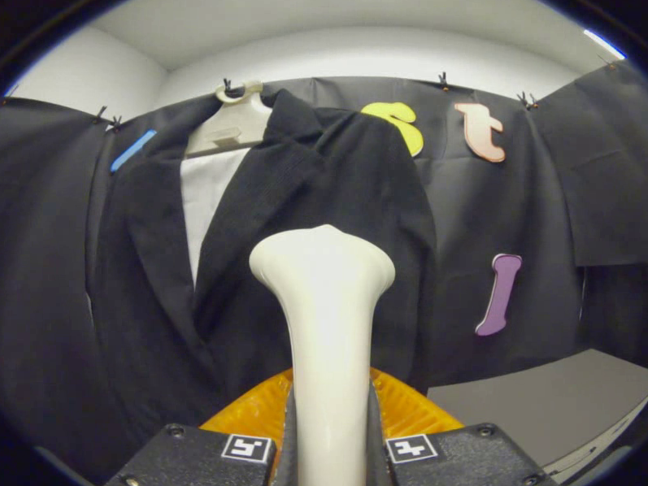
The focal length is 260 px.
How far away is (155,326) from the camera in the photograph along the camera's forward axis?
21.3 cm

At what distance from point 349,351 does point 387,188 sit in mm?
192

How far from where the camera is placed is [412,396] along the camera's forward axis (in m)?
0.092

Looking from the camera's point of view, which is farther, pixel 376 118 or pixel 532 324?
pixel 532 324

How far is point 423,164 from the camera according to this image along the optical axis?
721mm

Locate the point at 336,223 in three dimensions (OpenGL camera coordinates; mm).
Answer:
(10, 19, -229)

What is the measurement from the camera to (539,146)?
0.670m

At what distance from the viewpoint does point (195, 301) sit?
20.8 cm

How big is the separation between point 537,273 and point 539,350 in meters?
0.341

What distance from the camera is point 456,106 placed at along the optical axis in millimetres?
727

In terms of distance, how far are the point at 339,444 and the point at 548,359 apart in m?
1.065

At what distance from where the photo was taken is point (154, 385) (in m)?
0.196

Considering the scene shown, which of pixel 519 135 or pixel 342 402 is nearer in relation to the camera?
pixel 342 402

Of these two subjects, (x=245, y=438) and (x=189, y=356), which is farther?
(x=189, y=356)

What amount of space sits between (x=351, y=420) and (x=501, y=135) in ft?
3.356

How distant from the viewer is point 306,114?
26.3cm

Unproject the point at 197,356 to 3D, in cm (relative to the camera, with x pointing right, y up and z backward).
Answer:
(-12.1, -11.7, -20.1)
